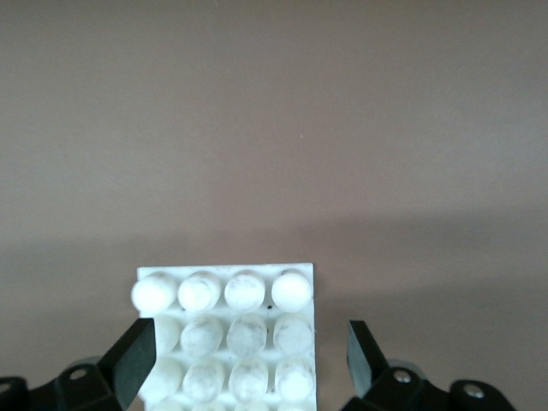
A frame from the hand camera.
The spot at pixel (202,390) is 2.2 centimeters above the table.
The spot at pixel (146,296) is 2.7 centimeters above the table.
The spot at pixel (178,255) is 0.0 centimeters above the table.
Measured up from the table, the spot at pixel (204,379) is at 2.0 centimeters.
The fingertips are 7.9 centimeters off the table.
